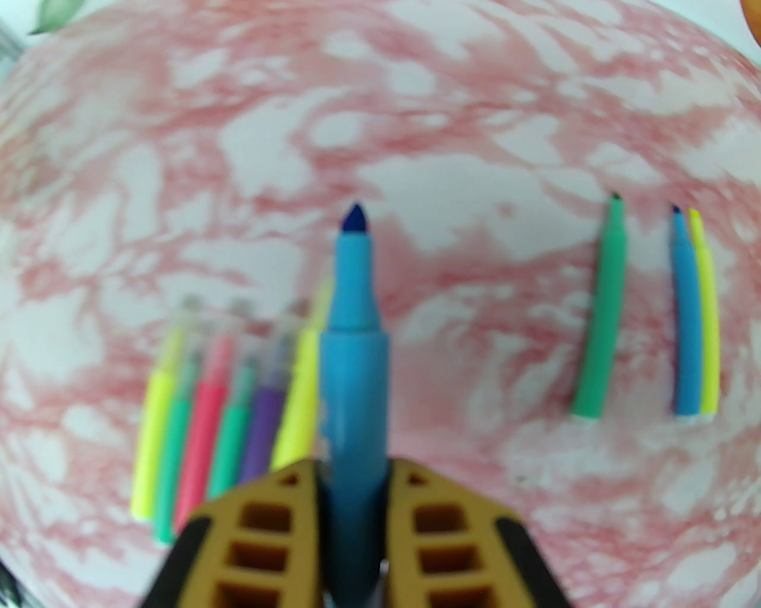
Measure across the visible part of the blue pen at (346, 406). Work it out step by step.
Physical size: about 1.3 cm
Endpoints: (322, 406), (387, 406)
Apparent size = 387 - 322 = 65 px
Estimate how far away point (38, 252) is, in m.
0.240
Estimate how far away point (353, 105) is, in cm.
21.4
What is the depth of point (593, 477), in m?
0.152
